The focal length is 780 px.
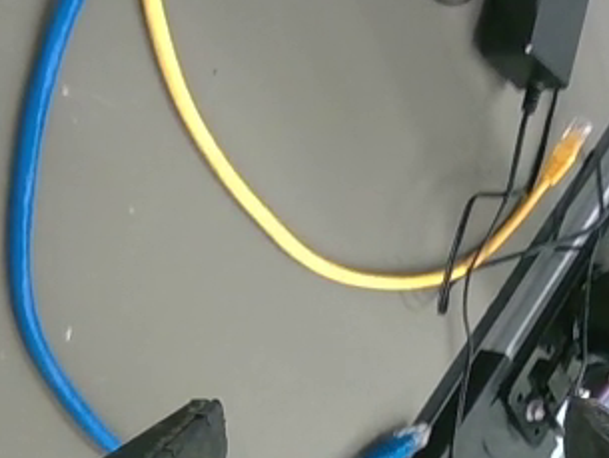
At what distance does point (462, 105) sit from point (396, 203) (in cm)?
6.9

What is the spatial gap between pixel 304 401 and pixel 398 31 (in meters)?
0.176

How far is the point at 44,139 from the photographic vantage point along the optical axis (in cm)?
26.1

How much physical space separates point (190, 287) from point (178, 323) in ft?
0.048

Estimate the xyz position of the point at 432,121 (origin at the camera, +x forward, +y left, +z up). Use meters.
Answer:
(0.396, -0.065, 0.054)

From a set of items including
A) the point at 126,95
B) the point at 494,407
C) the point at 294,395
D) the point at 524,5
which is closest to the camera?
the point at 126,95

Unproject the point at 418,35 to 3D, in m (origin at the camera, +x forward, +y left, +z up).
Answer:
(0.379, -0.055, 0.091)

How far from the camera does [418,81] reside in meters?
0.384

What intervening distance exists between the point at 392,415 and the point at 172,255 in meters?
0.168

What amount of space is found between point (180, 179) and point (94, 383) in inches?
3.15

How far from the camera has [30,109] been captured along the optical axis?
253mm

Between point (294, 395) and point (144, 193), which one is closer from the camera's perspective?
point (144, 193)

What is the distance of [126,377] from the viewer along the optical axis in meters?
0.292

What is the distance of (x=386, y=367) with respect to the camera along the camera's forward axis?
1.307ft

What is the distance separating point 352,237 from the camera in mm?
366

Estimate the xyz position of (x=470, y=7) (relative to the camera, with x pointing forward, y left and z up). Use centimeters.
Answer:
(40.3, -8.5, 11.2)

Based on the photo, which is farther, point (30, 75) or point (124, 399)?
point (124, 399)

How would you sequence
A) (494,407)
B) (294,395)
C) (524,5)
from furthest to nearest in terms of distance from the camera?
(494,407) → (524,5) → (294,395)

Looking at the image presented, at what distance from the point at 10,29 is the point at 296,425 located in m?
0.202

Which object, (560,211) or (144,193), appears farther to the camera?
(560,211)

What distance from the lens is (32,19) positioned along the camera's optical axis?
25.4 centimetres

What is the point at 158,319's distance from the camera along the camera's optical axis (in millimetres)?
299

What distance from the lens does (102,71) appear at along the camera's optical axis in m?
0.272
